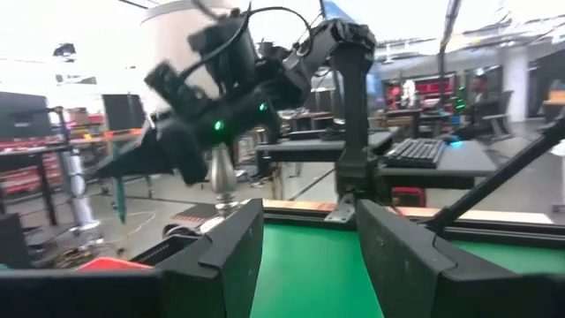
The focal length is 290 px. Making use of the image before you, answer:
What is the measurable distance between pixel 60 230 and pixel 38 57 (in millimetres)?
2848

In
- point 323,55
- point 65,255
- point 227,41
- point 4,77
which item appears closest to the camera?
point 227,41

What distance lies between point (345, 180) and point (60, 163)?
11.617 ft

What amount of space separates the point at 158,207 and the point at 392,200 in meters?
3.722

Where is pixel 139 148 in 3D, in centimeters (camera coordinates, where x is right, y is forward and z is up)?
(-15.8, 30.8, 1.4)

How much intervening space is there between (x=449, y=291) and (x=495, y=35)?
215.10 inches

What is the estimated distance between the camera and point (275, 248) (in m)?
0.574

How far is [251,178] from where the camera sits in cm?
440.2

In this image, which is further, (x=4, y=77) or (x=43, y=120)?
(x=4, y=77)

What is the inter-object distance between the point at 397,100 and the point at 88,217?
4526mm

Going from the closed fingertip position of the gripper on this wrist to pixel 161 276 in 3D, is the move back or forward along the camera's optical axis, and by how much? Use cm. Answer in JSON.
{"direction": "back", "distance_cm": 7.4}

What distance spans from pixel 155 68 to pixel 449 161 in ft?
3.019

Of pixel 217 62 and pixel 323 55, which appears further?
pixel 323 55

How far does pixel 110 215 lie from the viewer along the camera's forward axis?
362.6 cm

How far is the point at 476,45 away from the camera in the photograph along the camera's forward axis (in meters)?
4.251

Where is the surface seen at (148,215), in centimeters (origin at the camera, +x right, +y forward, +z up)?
(-166.5, 347.5, -66.4)

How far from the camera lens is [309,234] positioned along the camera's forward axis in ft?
2.053

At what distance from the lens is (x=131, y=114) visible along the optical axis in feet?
14.681

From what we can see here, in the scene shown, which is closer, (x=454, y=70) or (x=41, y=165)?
(x=41, y=165)

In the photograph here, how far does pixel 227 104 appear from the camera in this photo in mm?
338

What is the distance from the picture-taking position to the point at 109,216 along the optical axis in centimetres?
355.4

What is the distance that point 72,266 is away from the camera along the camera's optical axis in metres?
2.382

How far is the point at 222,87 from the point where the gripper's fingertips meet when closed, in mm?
279

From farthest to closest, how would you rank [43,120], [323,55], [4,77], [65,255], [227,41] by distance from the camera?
[4,77]
[43,120]
[65,255]
[323,55]
[227,41]

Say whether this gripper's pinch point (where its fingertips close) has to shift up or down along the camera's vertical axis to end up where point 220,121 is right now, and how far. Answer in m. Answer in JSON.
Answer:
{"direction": "up", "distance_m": 0.066}

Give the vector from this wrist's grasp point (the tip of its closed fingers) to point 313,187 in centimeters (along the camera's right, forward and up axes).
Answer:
(37.0, 368.0, -32.6)

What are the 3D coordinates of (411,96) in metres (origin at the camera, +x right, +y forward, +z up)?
(2.001, 4.493, 1.024)
